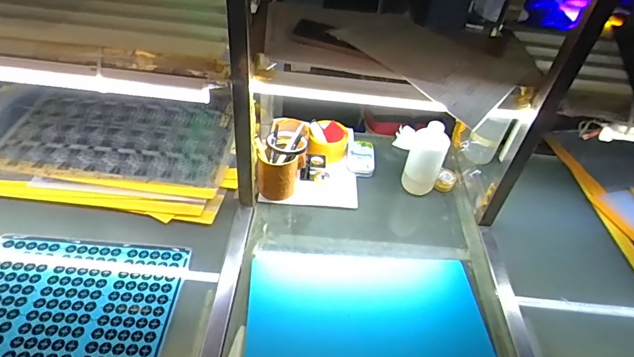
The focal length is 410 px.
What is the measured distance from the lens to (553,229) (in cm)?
108.5

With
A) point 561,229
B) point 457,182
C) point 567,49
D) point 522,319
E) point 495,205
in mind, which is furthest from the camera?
point 561,229

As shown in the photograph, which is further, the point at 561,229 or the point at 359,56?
the point at 561,229

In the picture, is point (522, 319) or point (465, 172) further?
point (465, 172)

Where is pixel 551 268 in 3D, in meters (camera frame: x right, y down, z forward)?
(0.698, 0.267, 1.214)

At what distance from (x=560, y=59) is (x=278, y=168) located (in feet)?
1.73

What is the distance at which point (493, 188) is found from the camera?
2.708 ft

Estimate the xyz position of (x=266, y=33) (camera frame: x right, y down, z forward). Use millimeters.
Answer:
(-89, -256, 722)

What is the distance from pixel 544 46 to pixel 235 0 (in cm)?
59.4

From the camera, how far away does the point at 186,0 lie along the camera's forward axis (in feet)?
3.17

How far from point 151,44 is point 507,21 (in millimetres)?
741

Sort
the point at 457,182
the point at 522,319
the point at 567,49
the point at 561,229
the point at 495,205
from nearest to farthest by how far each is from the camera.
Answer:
the point at 567,49 → the point at 522,319 → the point at 495,205 → the point at 457,182 → the point at 561,229

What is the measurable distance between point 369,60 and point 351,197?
0.33 meters

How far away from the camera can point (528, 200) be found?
1.08m

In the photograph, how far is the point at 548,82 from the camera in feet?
2.22

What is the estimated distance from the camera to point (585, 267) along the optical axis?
1.13m

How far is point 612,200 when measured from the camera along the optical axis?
95.9 cm

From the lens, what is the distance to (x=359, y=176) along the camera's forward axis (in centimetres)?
96.0

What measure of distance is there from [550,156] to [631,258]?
1.015ft

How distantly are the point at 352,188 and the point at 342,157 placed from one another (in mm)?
90

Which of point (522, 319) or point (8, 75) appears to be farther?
point (522, 319)

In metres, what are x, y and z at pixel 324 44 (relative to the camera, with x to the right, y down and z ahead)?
(0.013, -0.233, 0.709)

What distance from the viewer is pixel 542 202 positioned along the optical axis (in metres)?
1.05
